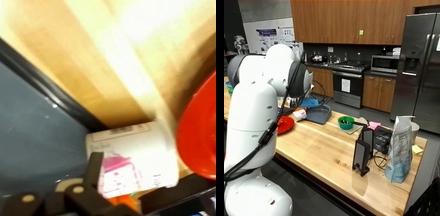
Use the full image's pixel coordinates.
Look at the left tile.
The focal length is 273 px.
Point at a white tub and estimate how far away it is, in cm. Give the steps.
Position in the image: (138, 156)
Endpoints: (126, 126), (138, 192)
Apparent size = √((138 - 126)² + (192 - 126)²) = 67 px
Actual size ≈ 7.3 cm
Distance from the camera = focal length × actual size / apparent size = 273 × 7.3 / 67 = 29.7 cm
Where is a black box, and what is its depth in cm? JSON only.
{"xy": [192, 212], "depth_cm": 44.1}
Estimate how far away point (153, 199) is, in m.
0.448
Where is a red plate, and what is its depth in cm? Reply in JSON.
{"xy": [210, 111], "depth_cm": 31.9}
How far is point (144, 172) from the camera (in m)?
0.283
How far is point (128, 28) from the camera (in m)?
0.241
